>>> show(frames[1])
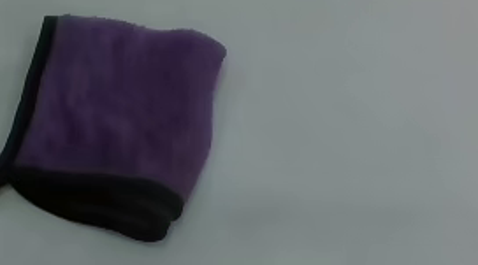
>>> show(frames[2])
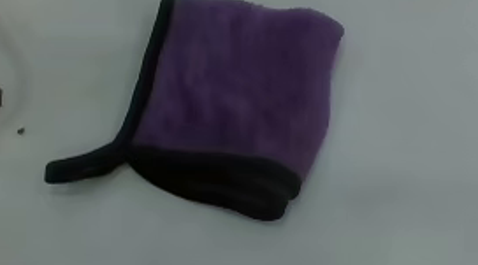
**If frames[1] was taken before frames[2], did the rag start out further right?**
no

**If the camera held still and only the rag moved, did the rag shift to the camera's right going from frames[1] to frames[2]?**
yes

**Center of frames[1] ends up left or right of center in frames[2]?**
right

